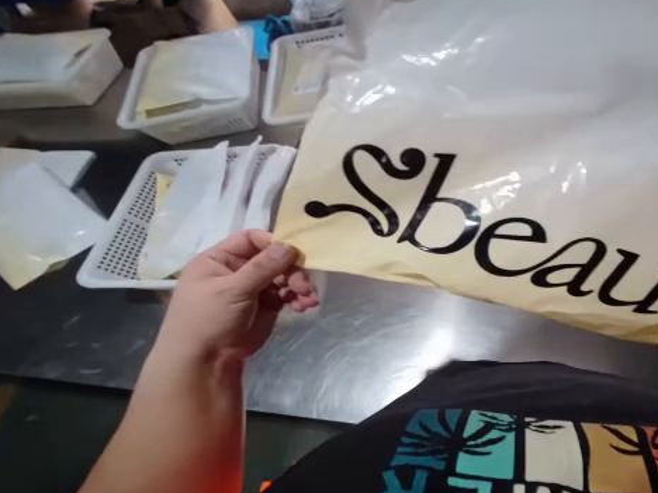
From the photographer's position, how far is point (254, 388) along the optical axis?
763 mm

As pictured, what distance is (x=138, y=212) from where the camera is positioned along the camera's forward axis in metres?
1.016

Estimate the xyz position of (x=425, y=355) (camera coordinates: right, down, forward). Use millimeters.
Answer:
(155, 237, 695)

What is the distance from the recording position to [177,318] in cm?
31.5

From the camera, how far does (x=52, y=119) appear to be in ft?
5.349

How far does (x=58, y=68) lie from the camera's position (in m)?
1.430

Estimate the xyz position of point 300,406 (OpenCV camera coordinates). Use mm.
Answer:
(-46, 340, 709)

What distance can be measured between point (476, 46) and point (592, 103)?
72 mm

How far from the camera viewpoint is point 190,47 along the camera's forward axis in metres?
1.273

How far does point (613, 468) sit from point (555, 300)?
124 millimetres

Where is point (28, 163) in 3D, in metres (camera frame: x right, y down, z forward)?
(-0.700, -0.251, 1.341)

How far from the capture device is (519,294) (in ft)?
0.833

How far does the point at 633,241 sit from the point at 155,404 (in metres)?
0.330

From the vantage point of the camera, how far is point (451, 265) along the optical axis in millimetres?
263

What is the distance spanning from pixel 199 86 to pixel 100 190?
0.831 meters

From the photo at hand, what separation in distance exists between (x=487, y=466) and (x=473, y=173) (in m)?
0.209

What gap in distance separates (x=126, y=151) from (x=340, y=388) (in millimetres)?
1378

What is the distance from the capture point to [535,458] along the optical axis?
7.60 inches
